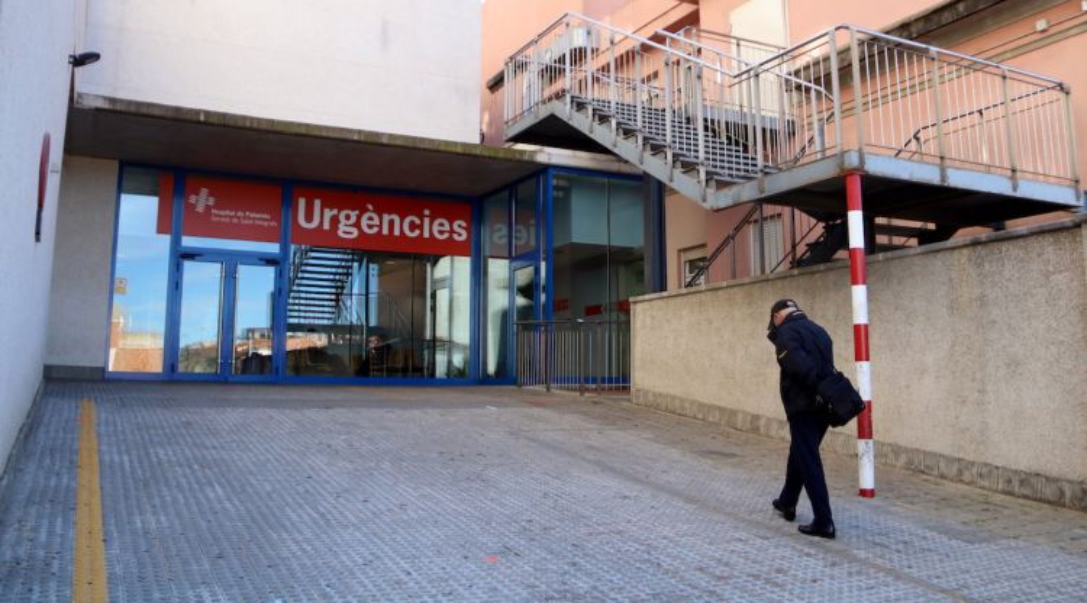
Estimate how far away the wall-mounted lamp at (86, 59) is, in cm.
919.5
